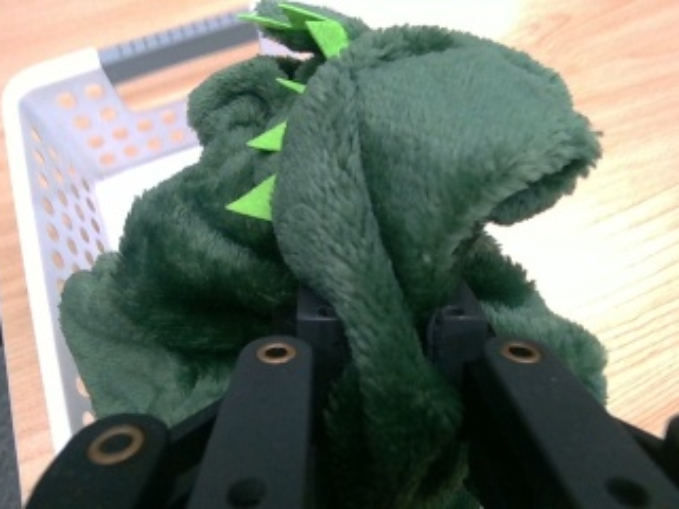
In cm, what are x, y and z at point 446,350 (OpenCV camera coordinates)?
(1.9, 1.7, 8.1)

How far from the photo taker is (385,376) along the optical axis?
7.4 cm

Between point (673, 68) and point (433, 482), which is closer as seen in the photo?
point (433, 482)

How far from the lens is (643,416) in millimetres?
229

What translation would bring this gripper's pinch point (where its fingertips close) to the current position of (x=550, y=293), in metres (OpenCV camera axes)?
(0.109, 0.014, 0.139)

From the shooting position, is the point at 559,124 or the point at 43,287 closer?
the point at 559,124

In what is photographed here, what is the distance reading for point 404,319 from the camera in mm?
78

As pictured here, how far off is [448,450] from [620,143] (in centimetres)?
28.8

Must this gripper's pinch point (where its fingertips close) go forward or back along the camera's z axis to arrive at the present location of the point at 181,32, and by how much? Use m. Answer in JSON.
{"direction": "forward", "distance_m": 0.113}

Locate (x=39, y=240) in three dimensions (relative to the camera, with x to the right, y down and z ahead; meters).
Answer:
(-0.121, -0.006, 0.180)

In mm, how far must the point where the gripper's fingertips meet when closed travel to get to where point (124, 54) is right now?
187

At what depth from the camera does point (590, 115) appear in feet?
1.00

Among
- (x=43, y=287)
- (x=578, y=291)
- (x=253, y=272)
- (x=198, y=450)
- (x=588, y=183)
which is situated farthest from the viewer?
(x=588, y=183)

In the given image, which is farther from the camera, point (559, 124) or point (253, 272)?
point (253, 272)

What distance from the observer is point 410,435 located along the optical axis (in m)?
0.07

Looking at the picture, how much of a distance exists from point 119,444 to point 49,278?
146 mm

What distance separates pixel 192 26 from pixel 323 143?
0.19 meters

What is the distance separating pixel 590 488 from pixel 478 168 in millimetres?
47

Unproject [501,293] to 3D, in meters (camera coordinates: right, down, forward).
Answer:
(0.035, 0.008, 0.100)

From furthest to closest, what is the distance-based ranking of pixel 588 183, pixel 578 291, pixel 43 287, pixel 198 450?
pixel 588 183 > pixel 578 291 > pixel 43 287 > pixel 198 450

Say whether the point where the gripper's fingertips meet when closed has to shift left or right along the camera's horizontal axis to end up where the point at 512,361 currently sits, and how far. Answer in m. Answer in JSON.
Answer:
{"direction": "right", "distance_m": 0.021}

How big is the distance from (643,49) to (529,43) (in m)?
0.08

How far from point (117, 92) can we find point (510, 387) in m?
0.24

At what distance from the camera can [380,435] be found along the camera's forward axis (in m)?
0.07

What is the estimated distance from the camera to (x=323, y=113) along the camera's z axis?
3.27 inches

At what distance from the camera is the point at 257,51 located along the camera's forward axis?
0.833 feet

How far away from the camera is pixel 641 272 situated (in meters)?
0.26
